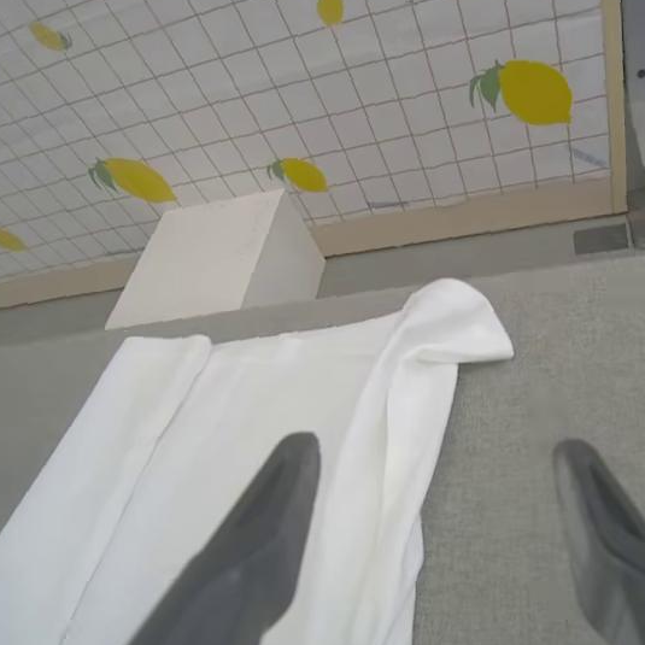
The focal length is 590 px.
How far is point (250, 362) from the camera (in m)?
0.348
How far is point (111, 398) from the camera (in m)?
0.353
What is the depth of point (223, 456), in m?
0.309
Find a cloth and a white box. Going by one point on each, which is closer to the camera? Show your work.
Cloth: pixel (197, 405), depth ≈ 33.7 cm
White box: pixel (228, 257), depth ≈ 78.6 cm
Compare the depths: 33.7 < 78.6
Answer: cloth
